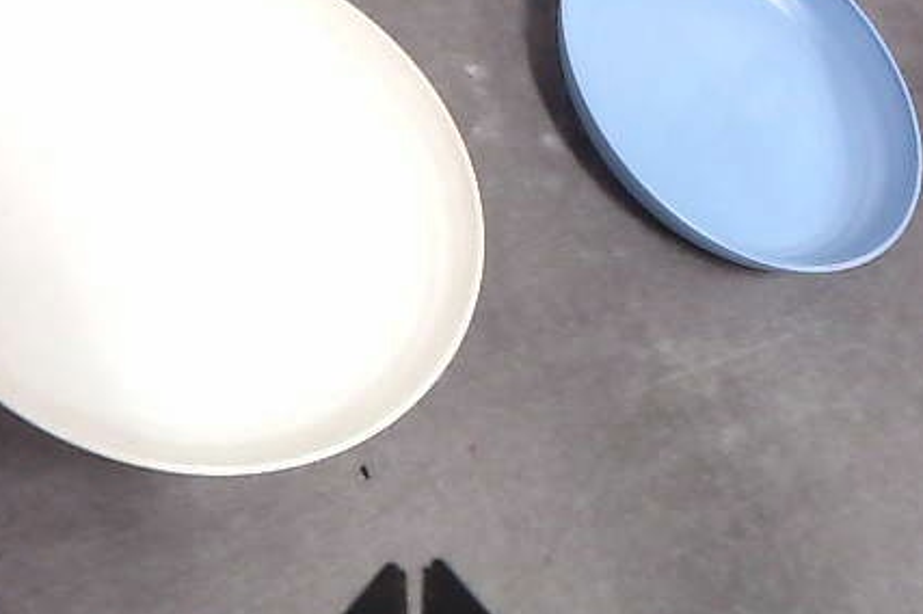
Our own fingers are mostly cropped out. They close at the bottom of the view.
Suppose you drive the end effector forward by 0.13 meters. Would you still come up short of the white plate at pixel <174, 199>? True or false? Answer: True.
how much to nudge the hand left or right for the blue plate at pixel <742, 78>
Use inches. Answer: Something like 6.3 inches to the right.
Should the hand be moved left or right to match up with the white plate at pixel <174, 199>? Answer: I'm going with left.
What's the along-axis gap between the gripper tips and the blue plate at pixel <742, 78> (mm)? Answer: About 397 millimeters, forward only.
